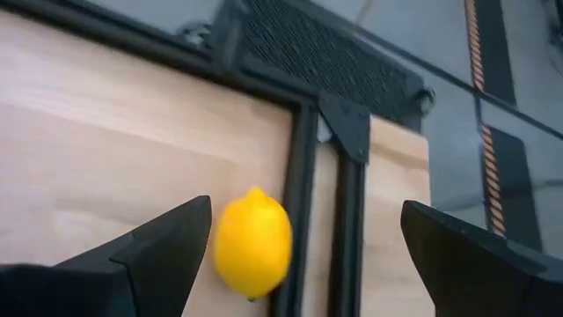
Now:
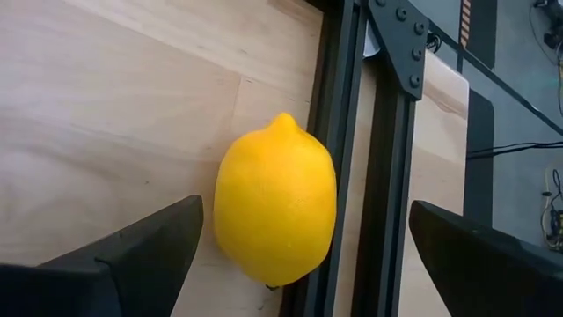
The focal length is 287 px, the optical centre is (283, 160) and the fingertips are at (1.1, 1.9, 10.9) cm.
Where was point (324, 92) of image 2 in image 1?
[290, 168]
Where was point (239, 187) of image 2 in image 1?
[227, 234]
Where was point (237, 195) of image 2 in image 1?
[226, 239]
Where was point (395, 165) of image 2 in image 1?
[350, 215]
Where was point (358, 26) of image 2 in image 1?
[312, 121]
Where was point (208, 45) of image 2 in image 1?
[212, 146]
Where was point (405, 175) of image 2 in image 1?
[359, 221]
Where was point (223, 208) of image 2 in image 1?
[218, 247]
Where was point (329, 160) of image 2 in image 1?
[285, 214]
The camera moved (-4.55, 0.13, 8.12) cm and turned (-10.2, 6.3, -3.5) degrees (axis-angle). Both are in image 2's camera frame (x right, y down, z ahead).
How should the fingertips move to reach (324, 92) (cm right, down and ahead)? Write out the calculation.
In image 1: (290, 168)
Lens distortion: small
Without the rotation = (290, 168) rotated by (10.2, -6.3, 3.5) degrees = (259, 116)
Disparity in x = 259 - 324 = -65 px
Pixels from centre = 259 - 283 = -24 px
Depth = (focal length × move right - pixels from centre × move ahead) / disparity = (287 × (-4.55) - (-24) × 8.12) / (-65) = (-1305.85 - (-194.88)) / (-65) = -1110.97 / (-65) = 17.1 cm
Right of the camera = (x - centre x) × depth / focal length = (324 - 283) × 17.1 / 287 = 2.4 cm
Down from the camera = (y - centre y) × depth / focal length = (92 - 160) × 17.1 / 287 = -4.1 cm
From the fingertips = (right, down, depth) - fingertips = (2.4, -4.1, 17.1) - (1.1, 1.9, 10.9) = (1.3, -6.0, 6.2) cm
Between the fingers? no
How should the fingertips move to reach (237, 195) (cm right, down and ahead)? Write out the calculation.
In image 1: (226, 239)
Lens distortion: small
Without the rotation = (226, 239) rotated by (10.2, -6.3, 3.5) degrees = (191, 183)
Disparity in x = 191 - 237 = -46 px
Pixels from centre = 191 - 283 = -92 px
Depth = (focal length × move right - pixels from centre × move ahead) / disparity = (287 × (-4.55) - (-92) × 8.12) / (-46) = (-1305.85 - (-747.04)) / (-46) = -558.81 / (-46) = 12.1 cm
Right of the camera = (x - centre x) × depth / focal length = (237 - 283) × 12.1 / 287 = -1.9 cm
Down from the camera = (y - centre y) × depth / focal length = (195 - 160) × 12.1 / 287 = 1.5 cm
From the fingertips = (right, down, depth) - fingertips = (-1.9, 1.5, 12.1) - (1.1, 1.9, 10.9) = (-3.0, -0.4, 1.2) cm
Between the fingers? maybe
